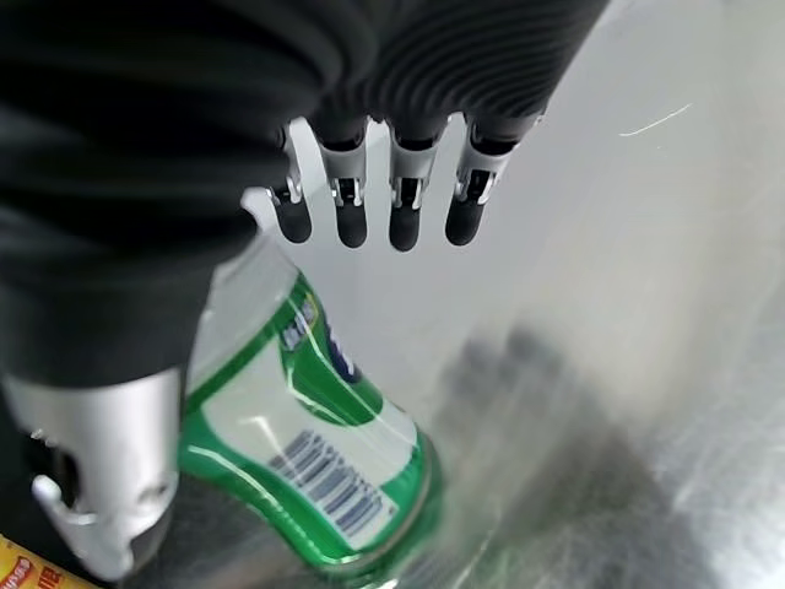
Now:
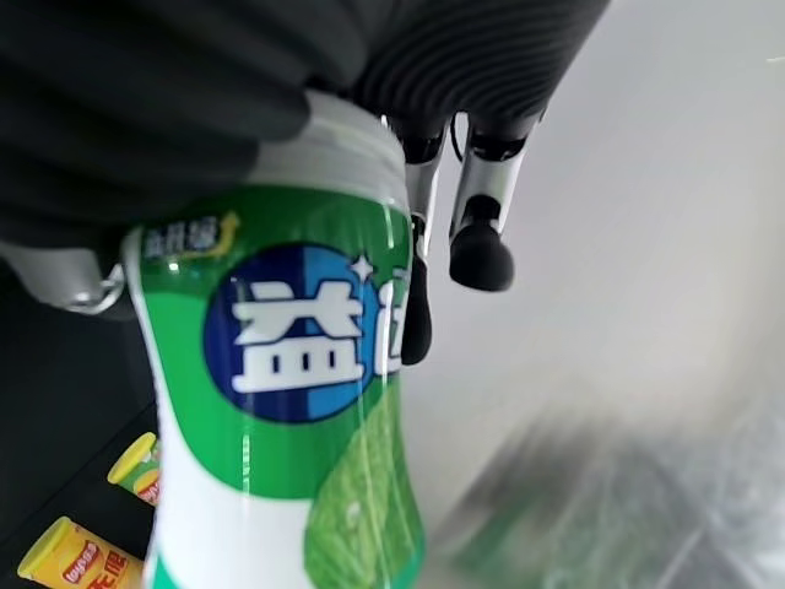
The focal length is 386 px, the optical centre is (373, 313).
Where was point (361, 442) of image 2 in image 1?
moved
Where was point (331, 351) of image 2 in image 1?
moved
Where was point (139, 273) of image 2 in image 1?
moved
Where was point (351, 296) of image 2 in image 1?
moved
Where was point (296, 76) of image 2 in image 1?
on the gripper
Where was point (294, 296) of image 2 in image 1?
moved
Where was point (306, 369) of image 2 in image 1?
moved
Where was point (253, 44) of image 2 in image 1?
on the gripper
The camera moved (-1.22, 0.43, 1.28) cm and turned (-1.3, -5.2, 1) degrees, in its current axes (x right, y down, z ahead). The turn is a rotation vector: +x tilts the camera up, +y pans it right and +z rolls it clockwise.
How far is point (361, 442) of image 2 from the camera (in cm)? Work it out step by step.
Same point in image 1: it moved, so can't triangulate
Depth by eye ≈ 6.8 cm
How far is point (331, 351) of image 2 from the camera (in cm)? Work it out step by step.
Same point in image 1: it moved, so can't triangulate
Depth by eye ≈ 6.4 cm
